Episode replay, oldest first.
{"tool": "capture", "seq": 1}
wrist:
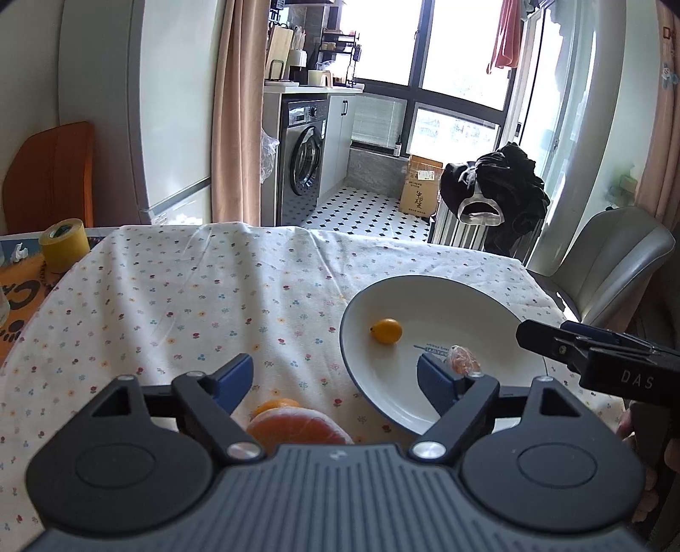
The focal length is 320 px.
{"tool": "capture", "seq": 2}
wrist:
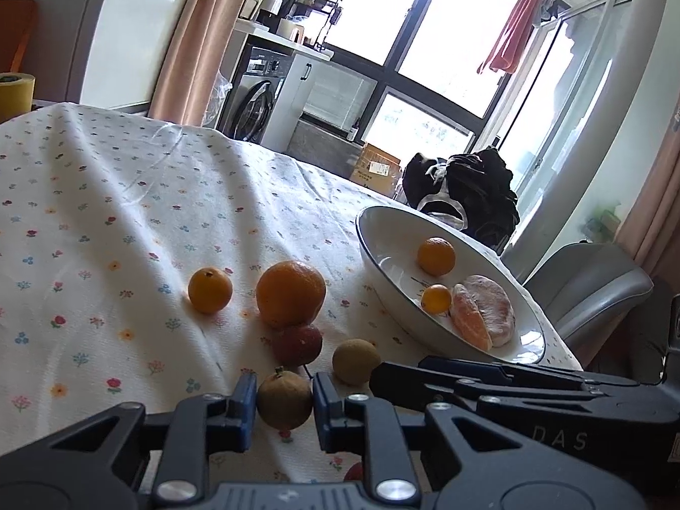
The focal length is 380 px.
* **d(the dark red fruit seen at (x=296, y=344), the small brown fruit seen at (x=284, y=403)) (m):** 0.063
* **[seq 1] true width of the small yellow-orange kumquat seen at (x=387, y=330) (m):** 0.027
